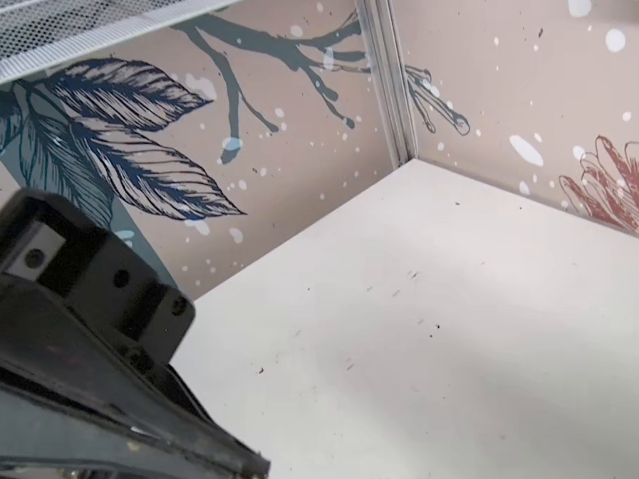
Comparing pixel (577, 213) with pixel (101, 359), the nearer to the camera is pixel (101, 359).
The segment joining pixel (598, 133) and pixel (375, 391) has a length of 41.7 cm.
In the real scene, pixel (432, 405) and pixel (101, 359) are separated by 37.8 cm, point to point.
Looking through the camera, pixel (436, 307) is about 56.3 cm away.
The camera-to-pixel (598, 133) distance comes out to 57.3 cm.
